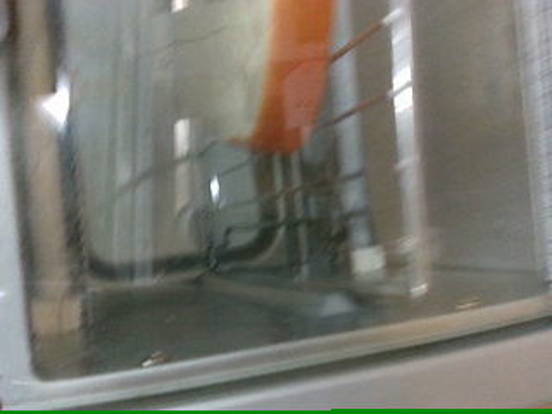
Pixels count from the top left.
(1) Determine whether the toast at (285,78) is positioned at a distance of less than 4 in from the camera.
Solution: No
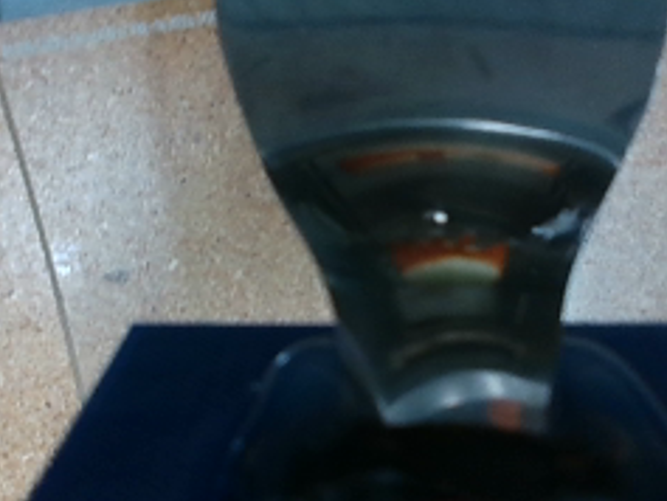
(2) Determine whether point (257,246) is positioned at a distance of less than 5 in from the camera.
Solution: No
